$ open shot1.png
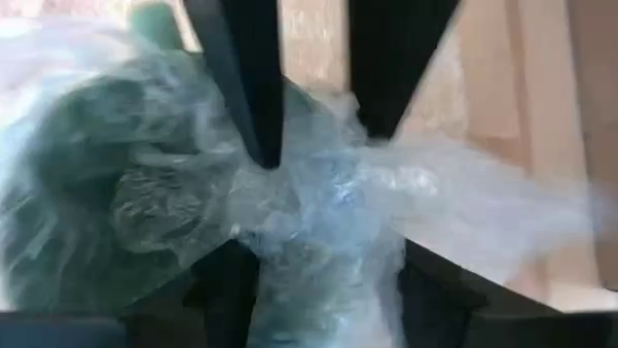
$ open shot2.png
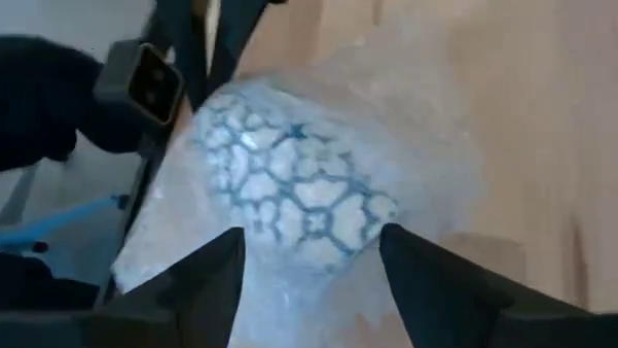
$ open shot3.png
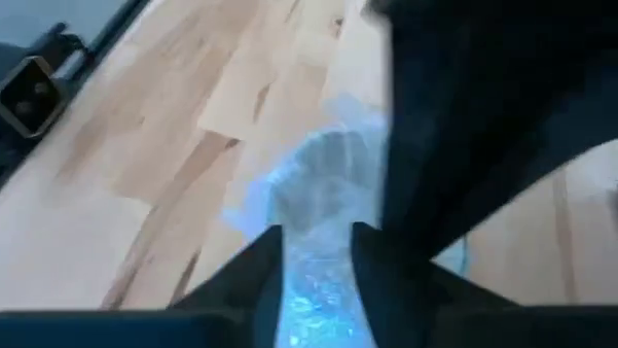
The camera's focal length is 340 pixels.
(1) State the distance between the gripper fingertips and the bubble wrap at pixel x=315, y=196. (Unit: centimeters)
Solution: 13.9
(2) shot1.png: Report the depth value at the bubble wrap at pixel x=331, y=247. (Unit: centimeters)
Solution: 9.1
